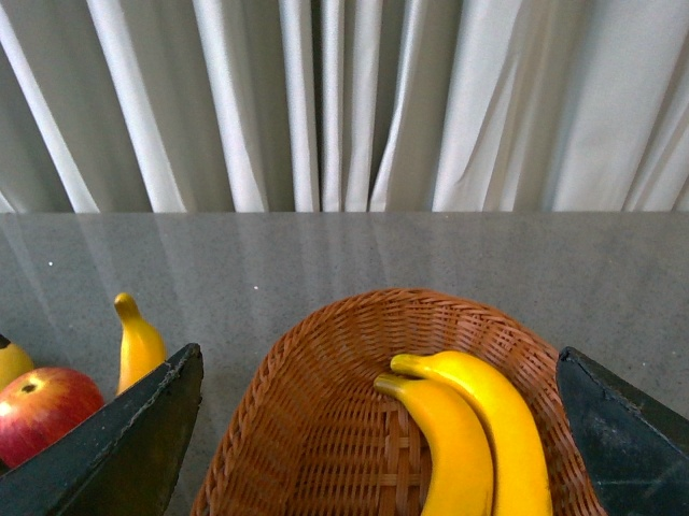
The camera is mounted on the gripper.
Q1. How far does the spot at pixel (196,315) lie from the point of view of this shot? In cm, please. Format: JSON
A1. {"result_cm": 47.8}

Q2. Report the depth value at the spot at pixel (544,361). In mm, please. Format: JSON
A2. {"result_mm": 327}

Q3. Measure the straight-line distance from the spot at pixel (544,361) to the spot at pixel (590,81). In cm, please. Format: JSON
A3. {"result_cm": 42.1}

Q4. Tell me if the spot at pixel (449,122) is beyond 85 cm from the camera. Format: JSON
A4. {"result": false}

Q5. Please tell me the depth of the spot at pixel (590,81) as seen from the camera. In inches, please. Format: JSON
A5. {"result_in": 21.7}

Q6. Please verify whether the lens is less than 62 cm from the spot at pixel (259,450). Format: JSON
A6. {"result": true}

